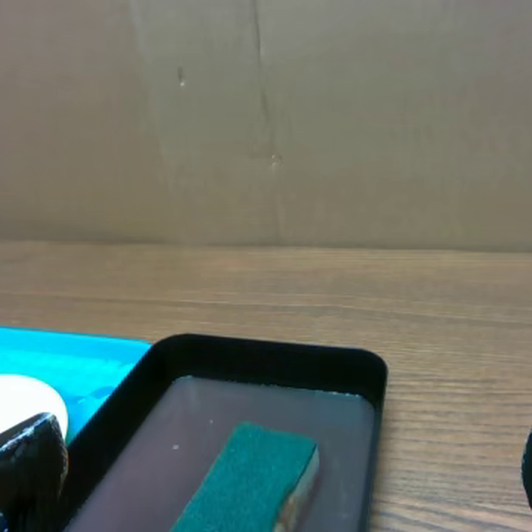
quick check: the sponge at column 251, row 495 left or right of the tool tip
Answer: left
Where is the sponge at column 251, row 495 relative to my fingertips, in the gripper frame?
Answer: 2.3 cm to the left, 15.7 cm down, 11.7 cm forward
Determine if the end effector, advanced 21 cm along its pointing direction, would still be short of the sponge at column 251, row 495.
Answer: no
